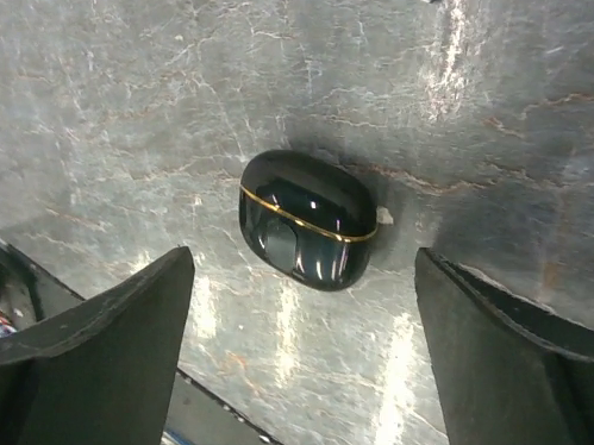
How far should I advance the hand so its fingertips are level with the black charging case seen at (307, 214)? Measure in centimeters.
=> about 1.1 centimeters
